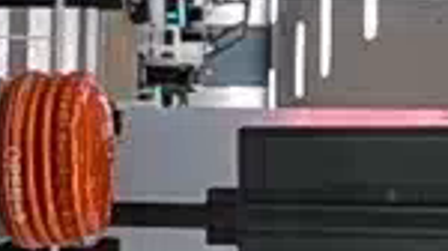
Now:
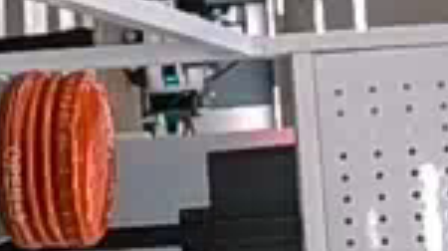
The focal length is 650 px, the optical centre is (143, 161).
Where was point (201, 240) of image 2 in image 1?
[228, 223]
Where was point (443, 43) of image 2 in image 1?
out of view
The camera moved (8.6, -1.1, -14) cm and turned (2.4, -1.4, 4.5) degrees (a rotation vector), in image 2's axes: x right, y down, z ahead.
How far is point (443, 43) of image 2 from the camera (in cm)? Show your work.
In image 1: out of view, so can't triangulate
Depth ≈ 47.5 cm
